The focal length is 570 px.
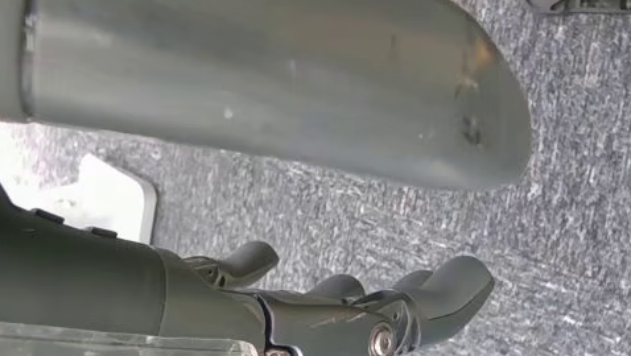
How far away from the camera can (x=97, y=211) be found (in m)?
1.238

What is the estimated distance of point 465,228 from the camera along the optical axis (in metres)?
0.705

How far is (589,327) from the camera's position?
0.605m

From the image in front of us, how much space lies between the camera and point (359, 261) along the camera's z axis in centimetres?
82.0

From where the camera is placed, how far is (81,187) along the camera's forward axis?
1.288 meters

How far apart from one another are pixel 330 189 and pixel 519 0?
37.5cm

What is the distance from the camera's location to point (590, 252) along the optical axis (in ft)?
1.972

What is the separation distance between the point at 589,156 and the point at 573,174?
0.087 feet

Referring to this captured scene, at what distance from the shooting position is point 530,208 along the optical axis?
64.5 centimetres

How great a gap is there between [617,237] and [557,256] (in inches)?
2.67

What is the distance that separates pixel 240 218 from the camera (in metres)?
1.000

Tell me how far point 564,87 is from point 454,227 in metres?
0.216

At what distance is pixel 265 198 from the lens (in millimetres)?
952

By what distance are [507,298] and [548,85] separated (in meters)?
0.253

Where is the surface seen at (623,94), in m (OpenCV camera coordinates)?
(0.319, -0.087, 0.570)

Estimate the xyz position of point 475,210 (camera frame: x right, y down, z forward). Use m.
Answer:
(0.197, 0.039, 0.693)

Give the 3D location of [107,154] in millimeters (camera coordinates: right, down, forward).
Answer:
(-470, -54, 1304)
